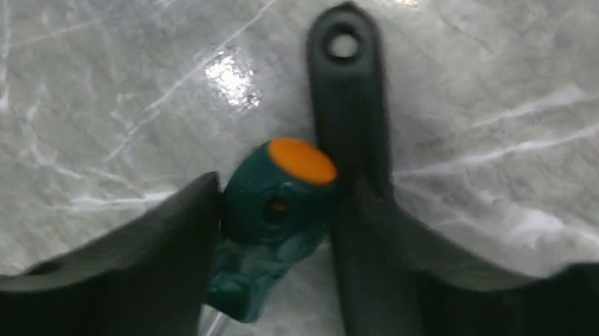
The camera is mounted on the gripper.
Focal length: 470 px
Does the width of the green-handled screwdriver near (274,225) exceed 1 cm?
1: Yes
2: No
1
Longest side of the green-handled screwdriver near (274,225) — how long?
1: 3.4 cm
2: 5.7 cm
2
